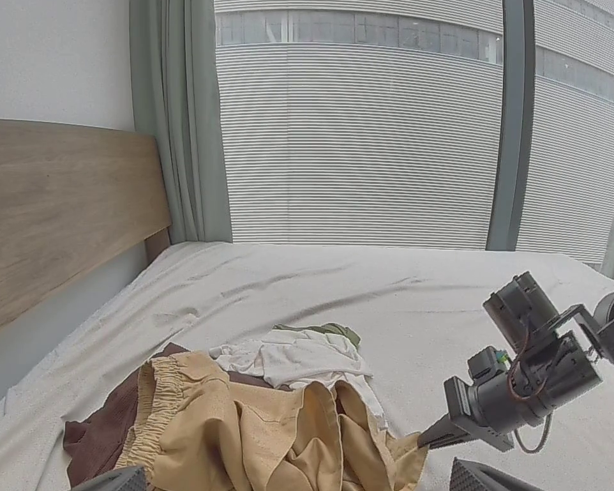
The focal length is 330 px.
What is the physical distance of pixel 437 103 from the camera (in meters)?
1.48

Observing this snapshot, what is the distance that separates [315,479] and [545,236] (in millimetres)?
1780

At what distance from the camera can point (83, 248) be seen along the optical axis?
760 mm

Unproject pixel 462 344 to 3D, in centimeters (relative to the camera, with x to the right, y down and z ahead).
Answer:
(33.4, 20.1, 64.7)

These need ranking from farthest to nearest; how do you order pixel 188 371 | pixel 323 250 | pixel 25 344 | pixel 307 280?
pixel 323 250 → pixel 307 280 → pixel 25 344 → pixel 188 371

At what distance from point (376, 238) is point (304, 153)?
20.46 inches

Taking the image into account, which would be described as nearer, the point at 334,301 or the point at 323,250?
the point at 334,301

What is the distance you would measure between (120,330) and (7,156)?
44.3cm

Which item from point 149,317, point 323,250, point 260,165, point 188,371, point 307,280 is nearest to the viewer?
point 188,371

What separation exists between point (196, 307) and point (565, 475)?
800mm

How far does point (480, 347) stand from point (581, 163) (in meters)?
1.49

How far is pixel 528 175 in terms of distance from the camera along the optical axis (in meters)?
1.46

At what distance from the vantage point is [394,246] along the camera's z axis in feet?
5.26

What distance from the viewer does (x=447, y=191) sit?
157.0 centimetres

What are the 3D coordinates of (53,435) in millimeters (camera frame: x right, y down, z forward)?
(-355, 250, 335)

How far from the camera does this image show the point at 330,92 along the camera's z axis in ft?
4.74

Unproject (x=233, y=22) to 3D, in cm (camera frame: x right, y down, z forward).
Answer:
(-31.2, -101.7, 135.5)

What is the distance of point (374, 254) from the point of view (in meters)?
1.32

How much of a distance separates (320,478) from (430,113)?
1586mm

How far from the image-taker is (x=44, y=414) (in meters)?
0.37

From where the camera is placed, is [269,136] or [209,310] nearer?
[209,310]

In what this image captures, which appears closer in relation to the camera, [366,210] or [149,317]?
[149,317]

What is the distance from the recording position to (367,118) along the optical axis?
4.854 ft
